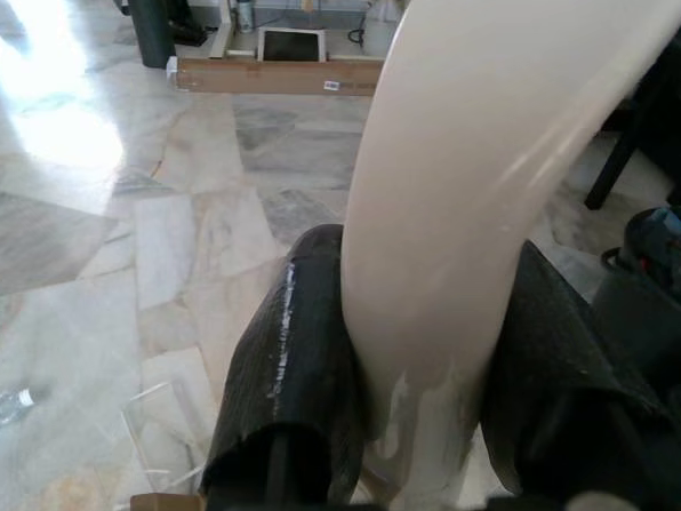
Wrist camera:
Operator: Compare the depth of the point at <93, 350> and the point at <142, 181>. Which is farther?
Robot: point at <142, 181>
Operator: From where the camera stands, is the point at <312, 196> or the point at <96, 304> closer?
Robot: point at <96, 304>
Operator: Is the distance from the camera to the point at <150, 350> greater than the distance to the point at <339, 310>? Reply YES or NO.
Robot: YES
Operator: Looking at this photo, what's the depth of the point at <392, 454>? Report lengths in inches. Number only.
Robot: 2.8
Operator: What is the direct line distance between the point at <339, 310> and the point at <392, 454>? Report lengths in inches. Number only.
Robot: 1.0
